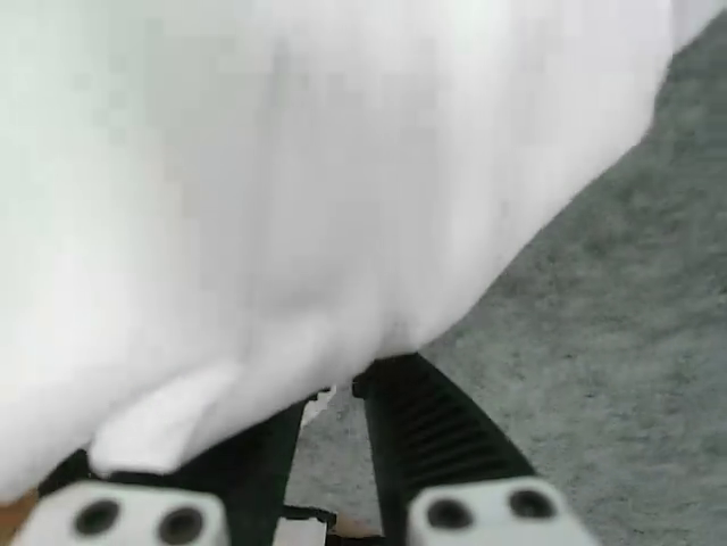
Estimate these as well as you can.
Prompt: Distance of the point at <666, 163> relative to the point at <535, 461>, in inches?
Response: 5.3

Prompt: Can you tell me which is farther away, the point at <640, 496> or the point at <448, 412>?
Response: point at <640, 496>

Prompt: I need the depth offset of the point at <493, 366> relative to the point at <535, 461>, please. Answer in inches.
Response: -1.6

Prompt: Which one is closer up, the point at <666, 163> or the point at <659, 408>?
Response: point at <666, 163>

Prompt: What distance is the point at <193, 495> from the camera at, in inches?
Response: 3.0

